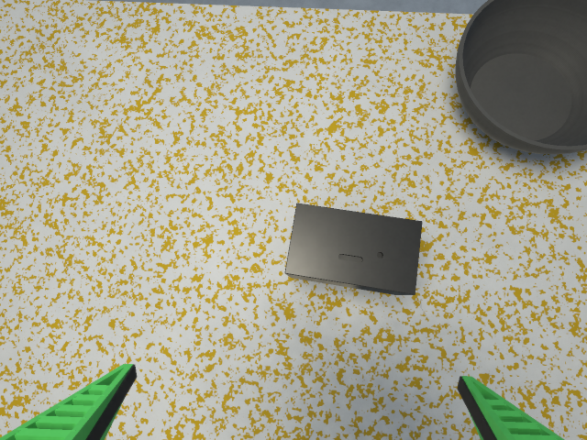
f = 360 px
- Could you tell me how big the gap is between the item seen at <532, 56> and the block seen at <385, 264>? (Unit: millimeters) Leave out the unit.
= 102
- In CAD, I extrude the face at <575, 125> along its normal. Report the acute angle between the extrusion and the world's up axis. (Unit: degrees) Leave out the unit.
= 50
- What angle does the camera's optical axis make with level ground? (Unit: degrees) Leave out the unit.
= 78
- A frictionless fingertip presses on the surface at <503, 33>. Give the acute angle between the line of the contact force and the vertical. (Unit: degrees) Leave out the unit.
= 55
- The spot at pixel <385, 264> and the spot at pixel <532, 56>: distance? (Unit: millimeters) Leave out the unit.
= 271
